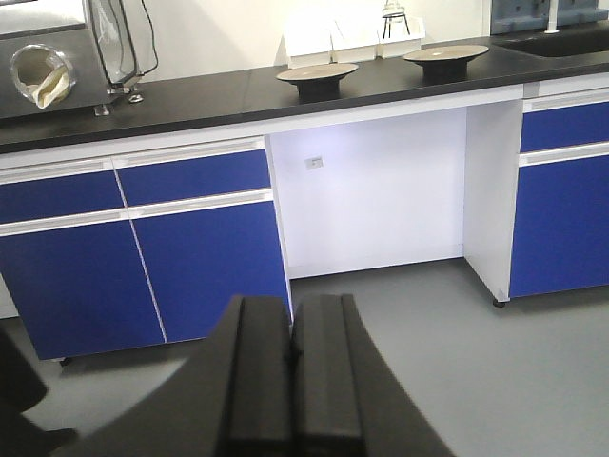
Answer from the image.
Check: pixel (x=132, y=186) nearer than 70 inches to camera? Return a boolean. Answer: true
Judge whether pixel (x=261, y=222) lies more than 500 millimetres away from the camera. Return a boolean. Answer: true
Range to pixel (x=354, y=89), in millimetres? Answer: Its depth is about 1223 millimetres.
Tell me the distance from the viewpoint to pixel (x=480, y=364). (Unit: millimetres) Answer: About 1320 millimetres.
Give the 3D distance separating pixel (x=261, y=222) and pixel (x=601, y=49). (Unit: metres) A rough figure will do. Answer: Somewhere around 1.33 metres.
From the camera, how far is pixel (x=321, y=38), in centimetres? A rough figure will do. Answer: Its depth is about 179 centimetres.
